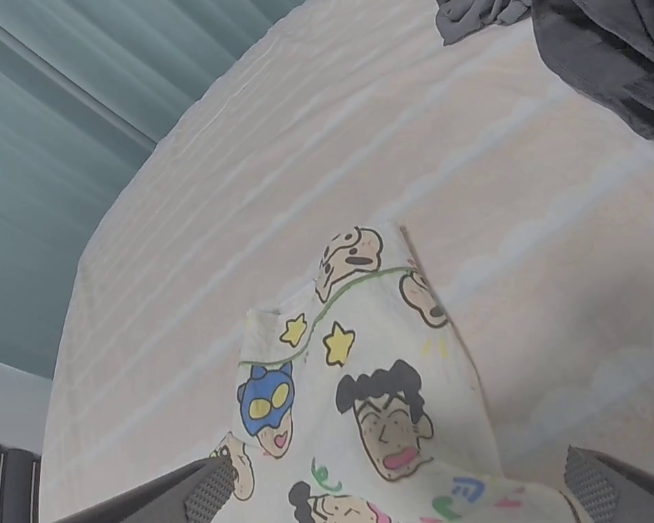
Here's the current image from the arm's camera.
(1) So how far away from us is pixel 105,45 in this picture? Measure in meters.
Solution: 0.98
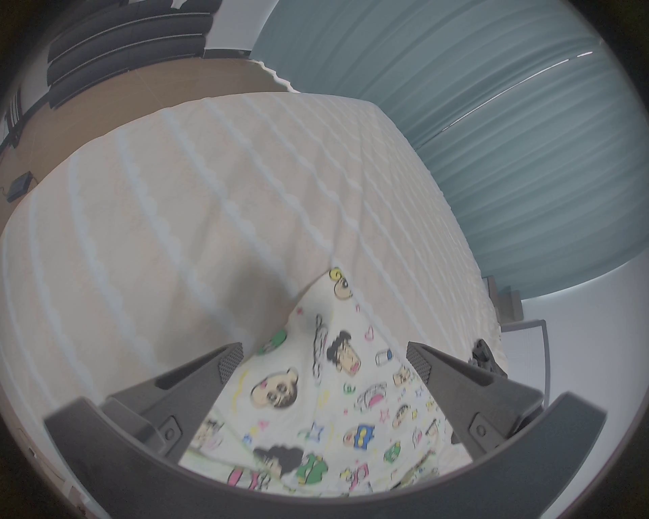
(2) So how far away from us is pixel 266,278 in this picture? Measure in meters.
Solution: 0.18
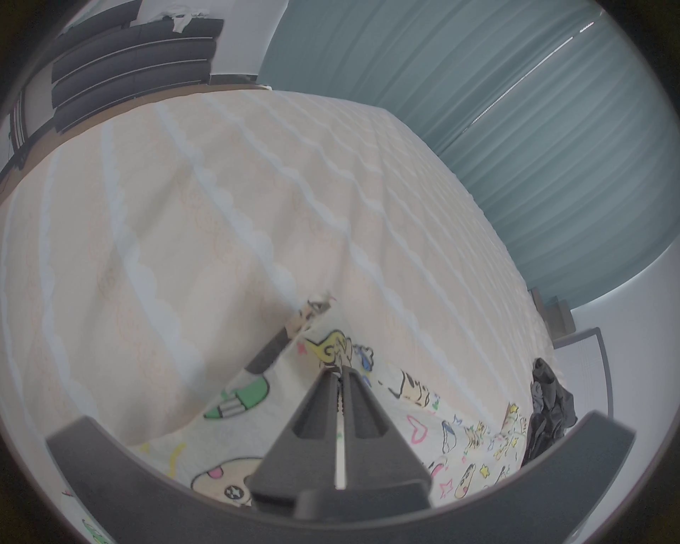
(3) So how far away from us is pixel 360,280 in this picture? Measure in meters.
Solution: 0.16
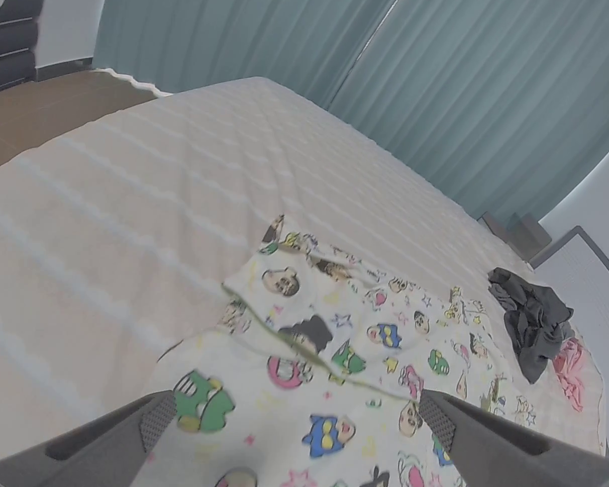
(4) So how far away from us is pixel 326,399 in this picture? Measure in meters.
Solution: 0.21
